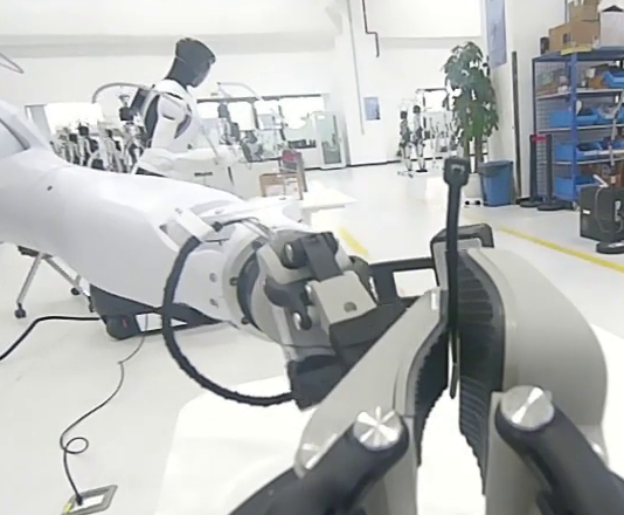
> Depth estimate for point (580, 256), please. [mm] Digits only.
3294
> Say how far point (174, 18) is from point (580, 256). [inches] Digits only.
223
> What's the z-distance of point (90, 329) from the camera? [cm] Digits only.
332
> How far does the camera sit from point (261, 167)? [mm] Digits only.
3408
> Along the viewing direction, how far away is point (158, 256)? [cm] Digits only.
41
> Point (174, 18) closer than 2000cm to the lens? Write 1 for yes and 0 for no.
1
